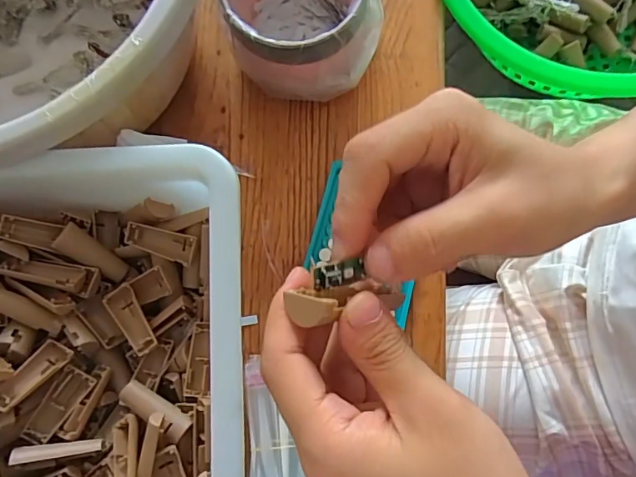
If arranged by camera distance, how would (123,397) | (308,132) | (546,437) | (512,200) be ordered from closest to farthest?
(512,200) < (123,397) < (546,437) < (308,132)

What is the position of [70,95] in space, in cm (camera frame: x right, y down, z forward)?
(-14.8, -8.5, 30.6)

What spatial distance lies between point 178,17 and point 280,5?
165 mm

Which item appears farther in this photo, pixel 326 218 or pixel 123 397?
pixel 326 218

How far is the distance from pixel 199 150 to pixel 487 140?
0.649 feet

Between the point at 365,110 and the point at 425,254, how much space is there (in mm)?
312

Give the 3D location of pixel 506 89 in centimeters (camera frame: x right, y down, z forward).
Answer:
(20.4, -15.9, 52.6)

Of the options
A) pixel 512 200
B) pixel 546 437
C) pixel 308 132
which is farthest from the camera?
pixel 308 132

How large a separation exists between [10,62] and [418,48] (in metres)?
0.364

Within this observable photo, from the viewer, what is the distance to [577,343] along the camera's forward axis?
0.388 meters

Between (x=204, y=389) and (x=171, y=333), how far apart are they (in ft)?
0.161

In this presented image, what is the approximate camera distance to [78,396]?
31.6 centimetres

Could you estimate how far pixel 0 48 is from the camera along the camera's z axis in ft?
1.496

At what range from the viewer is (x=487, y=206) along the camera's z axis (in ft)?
0.524

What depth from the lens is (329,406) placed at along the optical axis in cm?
15.3

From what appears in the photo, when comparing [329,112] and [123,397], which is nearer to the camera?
[123,397]

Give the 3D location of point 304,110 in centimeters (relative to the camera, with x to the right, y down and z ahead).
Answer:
(-1.1, -11.4, 44.6)

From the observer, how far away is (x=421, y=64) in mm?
448

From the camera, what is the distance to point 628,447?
14.21 inches

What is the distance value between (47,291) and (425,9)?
39.4 cm

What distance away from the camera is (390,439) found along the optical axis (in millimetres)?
147

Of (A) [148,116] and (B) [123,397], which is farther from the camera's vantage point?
(A) [148,116]

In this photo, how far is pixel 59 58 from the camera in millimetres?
451
